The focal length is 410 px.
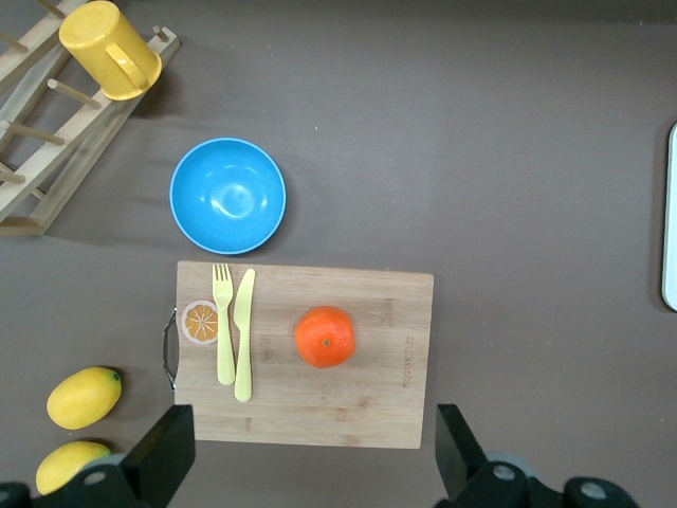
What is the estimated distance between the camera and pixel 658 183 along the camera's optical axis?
0.542m

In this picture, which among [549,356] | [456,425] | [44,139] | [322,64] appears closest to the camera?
[456,425]

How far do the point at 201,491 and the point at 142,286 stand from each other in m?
0.292

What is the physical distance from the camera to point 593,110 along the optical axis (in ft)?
1.745

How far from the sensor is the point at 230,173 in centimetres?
50.4

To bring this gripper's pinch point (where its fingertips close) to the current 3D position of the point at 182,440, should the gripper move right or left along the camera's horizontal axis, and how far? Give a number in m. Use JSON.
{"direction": "left", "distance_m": 0.045}

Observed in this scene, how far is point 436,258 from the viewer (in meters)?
0.541

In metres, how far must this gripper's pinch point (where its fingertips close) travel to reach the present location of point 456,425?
0.059

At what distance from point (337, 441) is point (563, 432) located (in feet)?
1.029

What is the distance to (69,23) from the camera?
0.403 meters

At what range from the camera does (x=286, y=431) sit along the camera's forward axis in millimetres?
539

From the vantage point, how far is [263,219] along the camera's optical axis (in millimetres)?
505

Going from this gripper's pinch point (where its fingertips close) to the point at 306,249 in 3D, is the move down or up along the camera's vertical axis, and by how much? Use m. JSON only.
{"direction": "up", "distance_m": 0.074}

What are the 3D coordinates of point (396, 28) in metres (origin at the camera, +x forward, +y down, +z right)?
(0.517, -0.293, 0.069)

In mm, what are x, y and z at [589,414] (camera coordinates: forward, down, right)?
(564, 216, 344)

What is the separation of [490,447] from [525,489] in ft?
1.751

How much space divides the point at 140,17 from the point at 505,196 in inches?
20.32

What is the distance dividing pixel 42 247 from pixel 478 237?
567mm

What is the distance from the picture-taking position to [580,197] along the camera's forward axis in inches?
21.27

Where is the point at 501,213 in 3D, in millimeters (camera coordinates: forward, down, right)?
(539, -60, 211)

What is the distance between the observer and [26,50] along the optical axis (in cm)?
45.4

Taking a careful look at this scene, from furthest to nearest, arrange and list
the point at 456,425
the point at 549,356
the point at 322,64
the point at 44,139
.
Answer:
the point at 549,356 → the point at 322,64 → the point at 44,139 → the point at 456,425

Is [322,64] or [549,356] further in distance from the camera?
[549,356]

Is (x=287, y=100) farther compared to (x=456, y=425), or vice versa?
(x=287, y=100)

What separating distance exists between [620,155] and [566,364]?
0.289 metres

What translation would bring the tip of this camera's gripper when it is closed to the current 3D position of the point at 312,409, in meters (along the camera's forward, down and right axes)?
(0.374, 0.136, -0.028)
